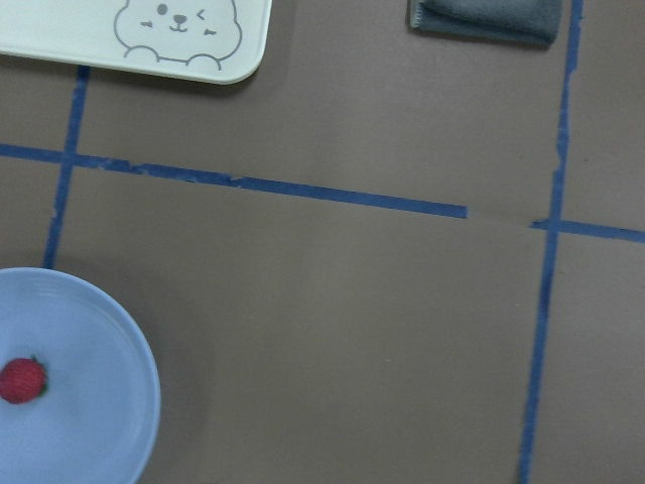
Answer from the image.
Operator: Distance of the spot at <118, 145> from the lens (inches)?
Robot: 14.7 in
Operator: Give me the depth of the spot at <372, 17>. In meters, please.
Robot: 0.389 m
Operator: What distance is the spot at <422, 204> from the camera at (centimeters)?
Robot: 38.0 cm
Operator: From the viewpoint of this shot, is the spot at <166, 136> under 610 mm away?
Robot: yes
